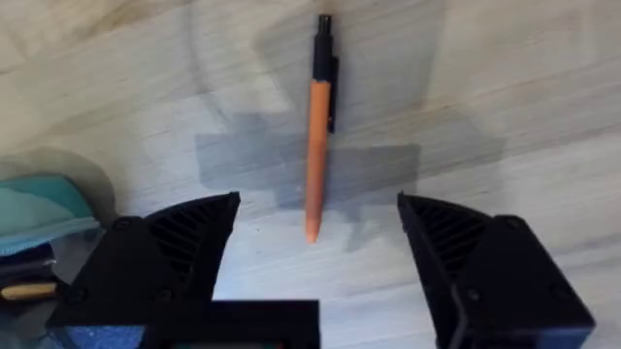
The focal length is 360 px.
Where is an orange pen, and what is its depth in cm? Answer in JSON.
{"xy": [322, 108], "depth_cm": 19.8}
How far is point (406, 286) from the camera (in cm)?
27.2
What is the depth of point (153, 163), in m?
0.23
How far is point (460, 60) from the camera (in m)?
0.19
